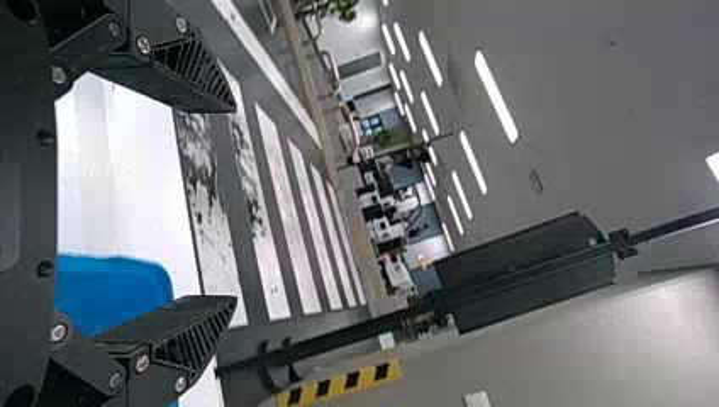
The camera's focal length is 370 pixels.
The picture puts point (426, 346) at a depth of 2.34 metres.
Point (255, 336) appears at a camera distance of 2.27 metres.
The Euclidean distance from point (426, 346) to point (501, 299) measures 0.92 metres.
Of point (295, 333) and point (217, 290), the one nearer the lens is point (217, 290).
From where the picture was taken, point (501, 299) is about 1.59 metres away.
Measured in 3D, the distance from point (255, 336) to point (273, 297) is 0.49 metres.
